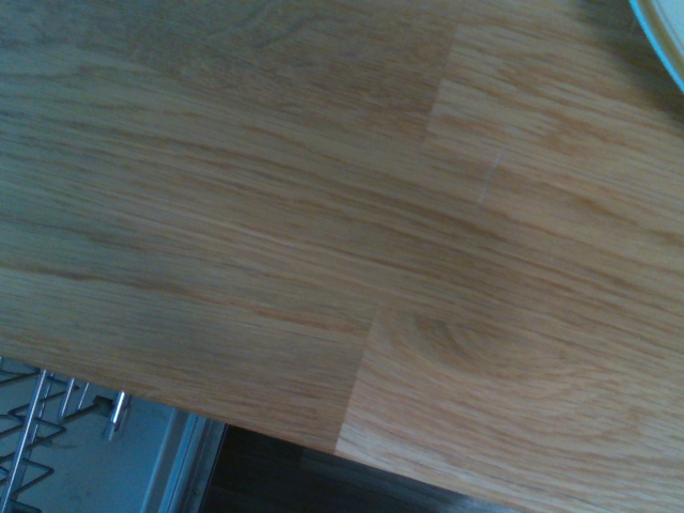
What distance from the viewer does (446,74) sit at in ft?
0.75

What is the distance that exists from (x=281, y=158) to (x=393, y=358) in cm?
8.1

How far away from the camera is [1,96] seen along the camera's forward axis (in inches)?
8.99

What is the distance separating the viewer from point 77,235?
228 millimetres

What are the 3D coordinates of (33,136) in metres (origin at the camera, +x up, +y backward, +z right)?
(0.040, -0.228, -0.108)

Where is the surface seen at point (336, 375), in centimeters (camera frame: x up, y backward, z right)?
(-4.4, -22.8, -0.3)

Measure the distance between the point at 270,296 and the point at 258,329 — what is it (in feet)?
0.04

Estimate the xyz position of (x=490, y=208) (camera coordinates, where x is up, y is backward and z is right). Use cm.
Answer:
(1.5, -22.7, 5.1)

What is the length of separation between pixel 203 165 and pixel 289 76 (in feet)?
0.14

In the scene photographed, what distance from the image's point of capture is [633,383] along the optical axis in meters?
0.23

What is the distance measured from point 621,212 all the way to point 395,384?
99mm

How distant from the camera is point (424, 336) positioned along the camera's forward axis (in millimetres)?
228

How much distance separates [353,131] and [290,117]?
0.02m

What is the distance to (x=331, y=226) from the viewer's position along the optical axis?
0.747 feet

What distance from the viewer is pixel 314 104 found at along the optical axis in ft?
0.75

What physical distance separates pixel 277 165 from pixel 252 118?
19 mm

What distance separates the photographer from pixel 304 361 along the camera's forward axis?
22.8 centimetres

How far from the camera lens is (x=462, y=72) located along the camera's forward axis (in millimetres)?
228
